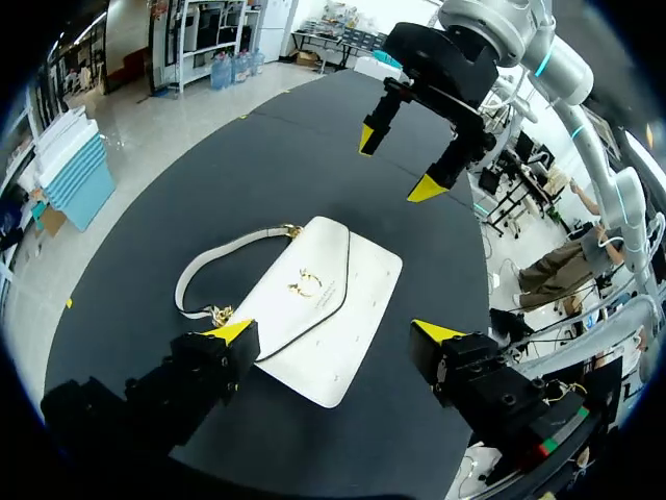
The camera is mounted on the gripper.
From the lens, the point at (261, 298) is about 22.1 cm away.
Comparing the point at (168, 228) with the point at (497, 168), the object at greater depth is the point at (497, 168).
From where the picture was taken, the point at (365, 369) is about 25.2 cm away.
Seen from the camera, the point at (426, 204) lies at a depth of 46.5 cm.
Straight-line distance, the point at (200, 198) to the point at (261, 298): 22.6 cm.
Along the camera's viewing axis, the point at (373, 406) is 22.5 cm out.
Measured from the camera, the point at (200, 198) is 31.9 cm away.
